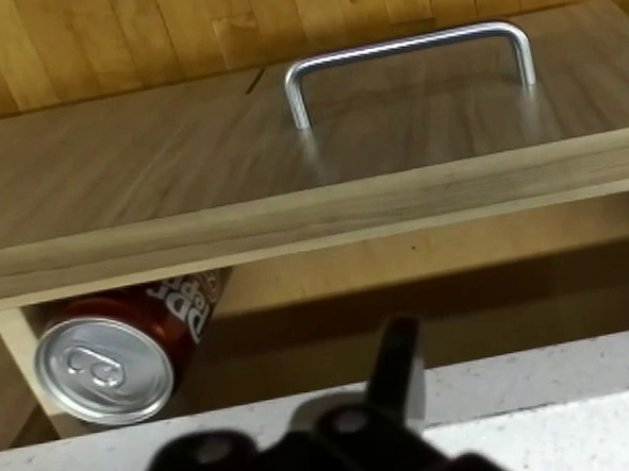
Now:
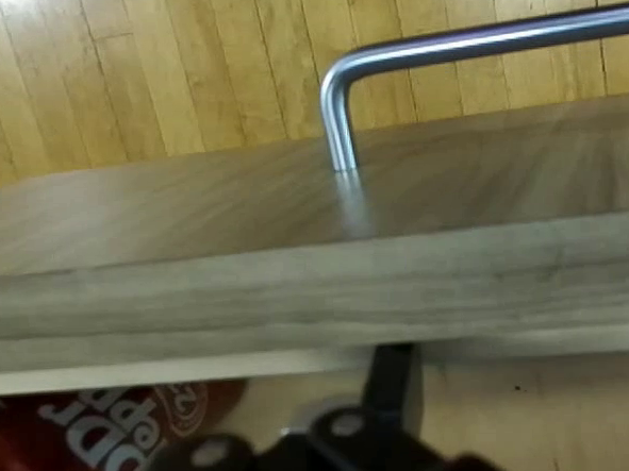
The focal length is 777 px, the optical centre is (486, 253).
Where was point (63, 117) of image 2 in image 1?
out of view
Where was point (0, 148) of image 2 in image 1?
out of view
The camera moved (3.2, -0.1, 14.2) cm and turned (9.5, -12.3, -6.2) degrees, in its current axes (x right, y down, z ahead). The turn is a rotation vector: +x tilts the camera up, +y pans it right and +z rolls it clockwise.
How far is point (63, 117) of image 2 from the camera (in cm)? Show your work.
Match in image 1: out of view, so can't triangulate
Depth by eye ~ 102.7 cm
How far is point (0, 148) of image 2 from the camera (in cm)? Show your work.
Match in image 1: out of view, so can't triangulate
Depth by eye ~ 105.8 cm
